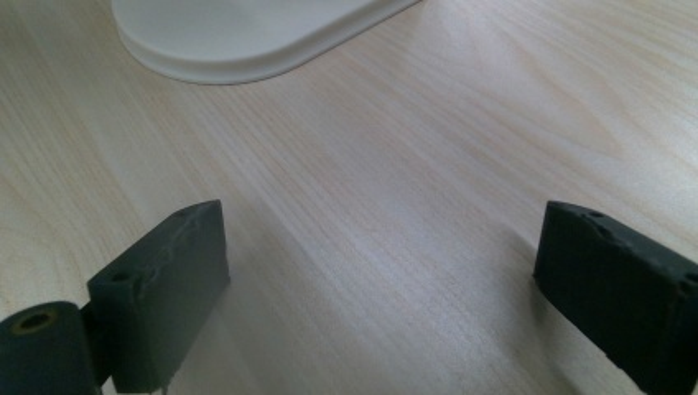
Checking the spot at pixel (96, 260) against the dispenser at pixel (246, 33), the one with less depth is the spot at pixel (96, 260).
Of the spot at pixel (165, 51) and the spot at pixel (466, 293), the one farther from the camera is the spot at pixel (165, 51).
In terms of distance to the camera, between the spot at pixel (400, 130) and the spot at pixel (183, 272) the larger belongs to the spot at pixel (400, 130).
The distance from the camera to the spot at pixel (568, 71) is 142 millimetres.
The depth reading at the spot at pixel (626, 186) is 118 millimetres.
